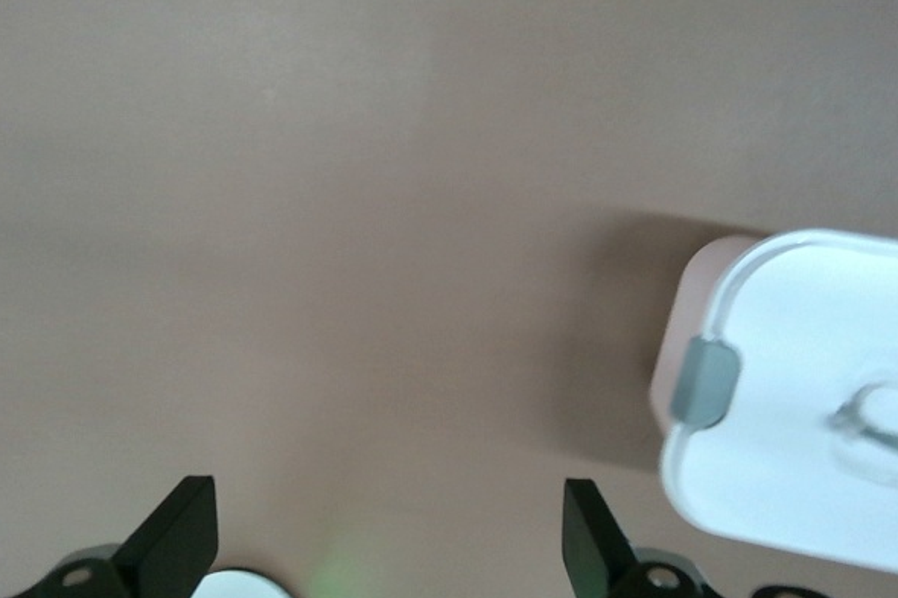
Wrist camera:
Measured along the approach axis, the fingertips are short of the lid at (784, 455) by 25.3 centimetres.
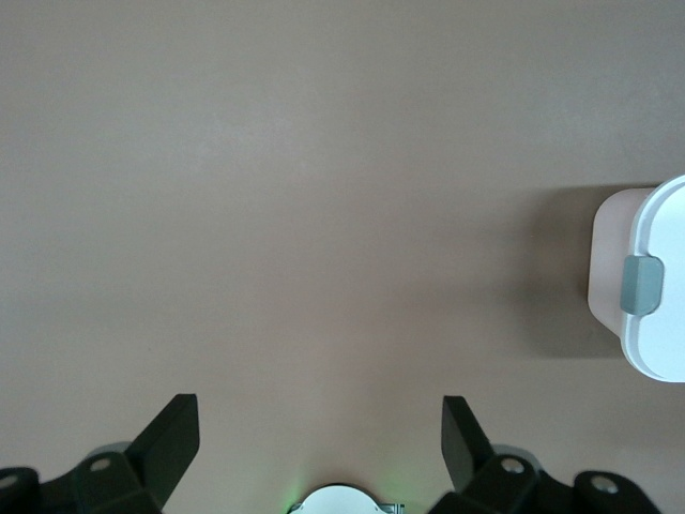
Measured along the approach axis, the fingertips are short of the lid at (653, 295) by 28.0 centimetres.
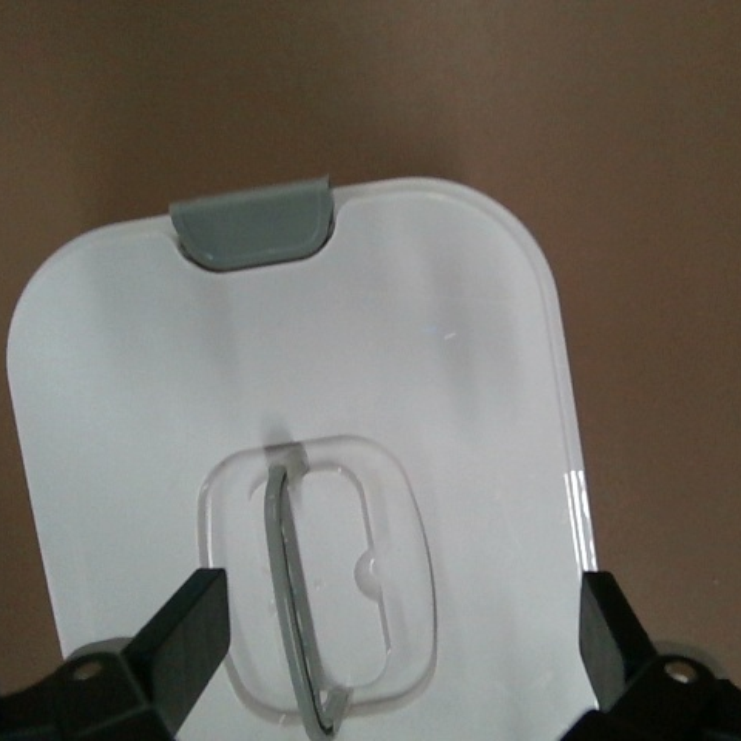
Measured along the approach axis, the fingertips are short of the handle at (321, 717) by 8.4 centimetres.
